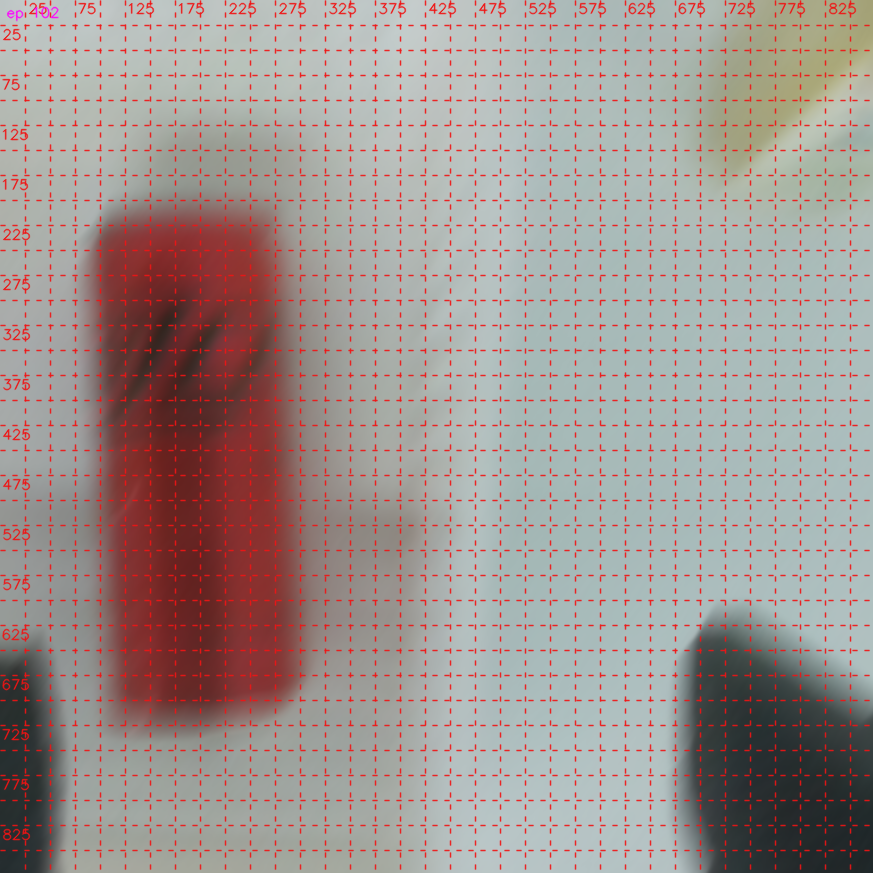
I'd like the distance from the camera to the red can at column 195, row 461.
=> 0.274 m
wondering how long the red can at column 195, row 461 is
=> 0.127 m
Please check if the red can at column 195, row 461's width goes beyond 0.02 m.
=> yep
